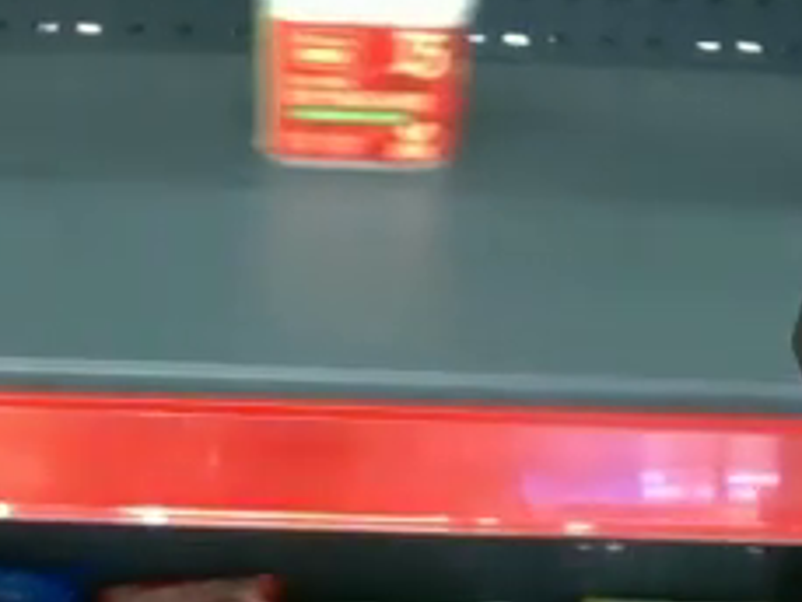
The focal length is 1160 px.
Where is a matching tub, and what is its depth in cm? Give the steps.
Location: (362, 47)
Opposite edges: (257, 47), (467, 55)
Span in pixels = sqrt((467 - 257)^2 + (55 - 47)^2) = 210 px
Real span ≈ 8.6 cm
Depth = focal length * real span / span in pixels = 1160 * 8.6 / 210 = 47.5 cm
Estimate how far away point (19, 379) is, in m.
0.365
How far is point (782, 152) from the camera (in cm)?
53.4
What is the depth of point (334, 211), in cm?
46.5
